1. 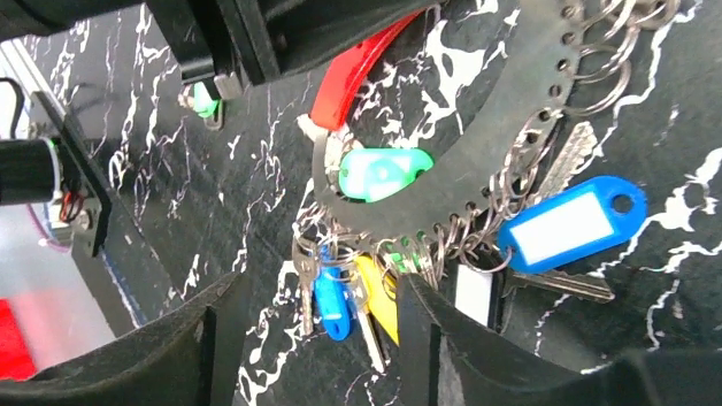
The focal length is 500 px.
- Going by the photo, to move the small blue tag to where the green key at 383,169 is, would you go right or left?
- Left
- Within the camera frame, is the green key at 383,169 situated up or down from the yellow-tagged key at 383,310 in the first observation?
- Up
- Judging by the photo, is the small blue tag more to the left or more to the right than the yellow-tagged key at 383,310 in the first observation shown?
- Right
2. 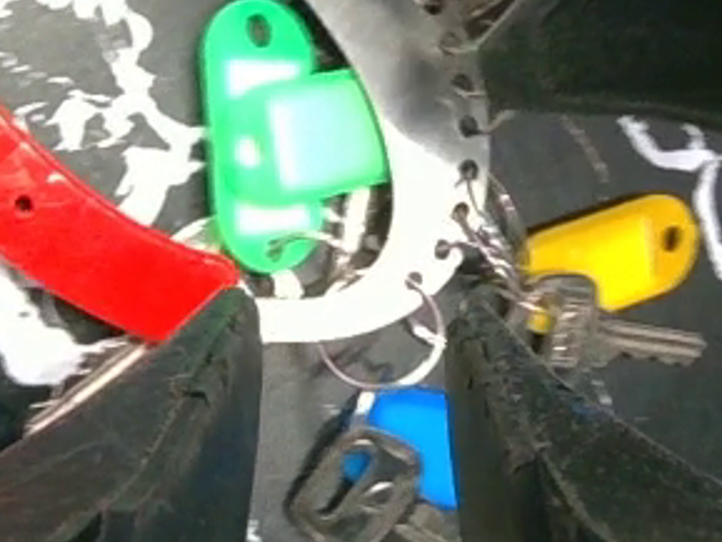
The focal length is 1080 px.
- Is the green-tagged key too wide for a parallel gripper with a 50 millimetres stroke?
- Nope
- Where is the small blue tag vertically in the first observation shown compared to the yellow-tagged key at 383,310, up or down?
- Up
